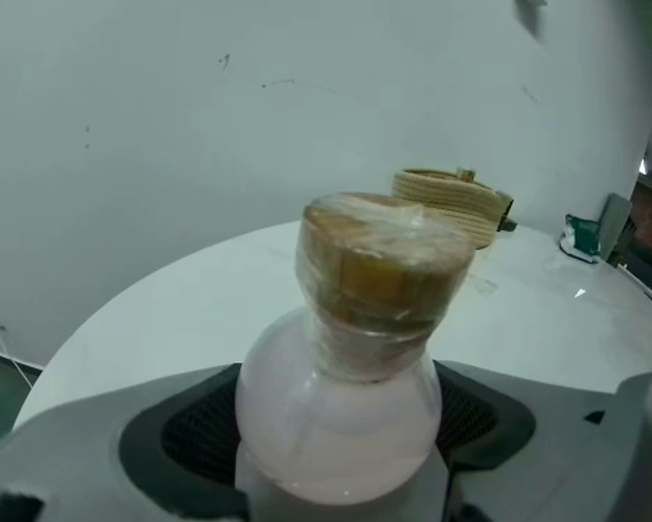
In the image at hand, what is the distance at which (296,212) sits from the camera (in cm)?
34.9

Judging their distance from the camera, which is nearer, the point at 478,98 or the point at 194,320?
the point at 194,320

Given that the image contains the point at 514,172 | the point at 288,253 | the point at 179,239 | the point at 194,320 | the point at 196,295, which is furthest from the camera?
the point at 514,172

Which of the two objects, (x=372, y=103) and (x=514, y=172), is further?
(x=514, y=172)

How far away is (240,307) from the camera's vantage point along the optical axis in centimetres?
16.1

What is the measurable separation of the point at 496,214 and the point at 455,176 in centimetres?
9.2

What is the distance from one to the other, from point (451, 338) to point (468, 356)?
0.066 feet

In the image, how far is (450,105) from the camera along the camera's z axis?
0.288 m

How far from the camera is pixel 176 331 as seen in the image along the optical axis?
0.437 ft

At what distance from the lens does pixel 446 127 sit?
311 millimetres

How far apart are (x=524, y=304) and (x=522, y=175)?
0.408 m

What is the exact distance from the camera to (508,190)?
1.294ft

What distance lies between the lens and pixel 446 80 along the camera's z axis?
262 mm

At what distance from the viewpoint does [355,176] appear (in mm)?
334

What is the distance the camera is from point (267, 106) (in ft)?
0.834

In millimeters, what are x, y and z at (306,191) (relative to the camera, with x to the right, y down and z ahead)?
(-32, -113, 335)

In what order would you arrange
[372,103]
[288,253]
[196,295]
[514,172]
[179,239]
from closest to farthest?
[196,295] < [288,253] < [372,103] < [179,239] < [514,172]

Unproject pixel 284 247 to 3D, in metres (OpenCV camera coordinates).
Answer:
(-0.049, -0.016, 0.245)

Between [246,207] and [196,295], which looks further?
[246,207]

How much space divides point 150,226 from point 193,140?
0.168m

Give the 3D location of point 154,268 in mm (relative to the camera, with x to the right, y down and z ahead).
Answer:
(-328, 14, 342)

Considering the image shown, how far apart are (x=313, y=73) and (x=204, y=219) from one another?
11.03 inches

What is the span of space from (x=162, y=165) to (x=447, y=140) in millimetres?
483
